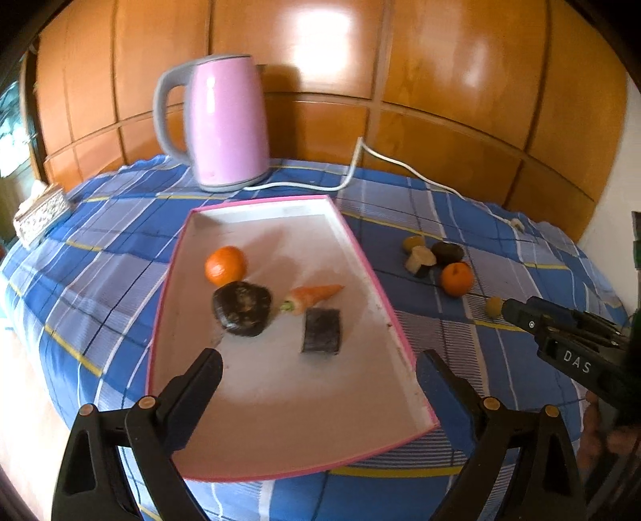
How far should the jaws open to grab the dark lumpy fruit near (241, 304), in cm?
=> Approximately 4.6cm.
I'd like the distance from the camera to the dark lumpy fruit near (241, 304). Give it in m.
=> The dark lumpy fruit near (241, 304) sits about 0.185m away.
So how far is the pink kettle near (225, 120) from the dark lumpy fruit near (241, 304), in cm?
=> The distance is about 29.9cm.
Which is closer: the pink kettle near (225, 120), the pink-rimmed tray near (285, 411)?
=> The pink-rimmed tray, by the look of it.
